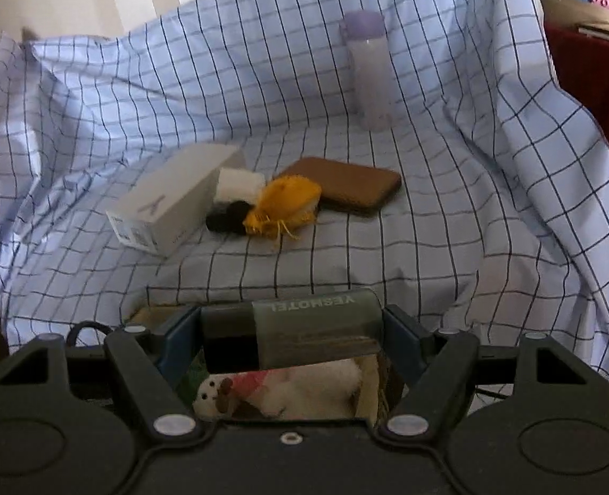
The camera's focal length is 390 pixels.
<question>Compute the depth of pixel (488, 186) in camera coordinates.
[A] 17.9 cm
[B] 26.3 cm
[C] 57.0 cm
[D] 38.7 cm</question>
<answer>[D] 38.7 cm</answer>
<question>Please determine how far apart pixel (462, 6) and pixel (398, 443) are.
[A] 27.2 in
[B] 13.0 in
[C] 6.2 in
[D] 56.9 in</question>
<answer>[A] 27.2 in</answer>
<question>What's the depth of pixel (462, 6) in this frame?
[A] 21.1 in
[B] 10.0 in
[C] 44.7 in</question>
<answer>[A] 21.1 in</answer>
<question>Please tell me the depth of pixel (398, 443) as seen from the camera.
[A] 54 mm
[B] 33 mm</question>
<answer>[A] 54 mm</answer>
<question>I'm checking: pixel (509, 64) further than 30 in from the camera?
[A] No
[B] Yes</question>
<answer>[A] No</answer>
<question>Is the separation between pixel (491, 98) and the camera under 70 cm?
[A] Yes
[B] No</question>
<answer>[A] Yes</answer>
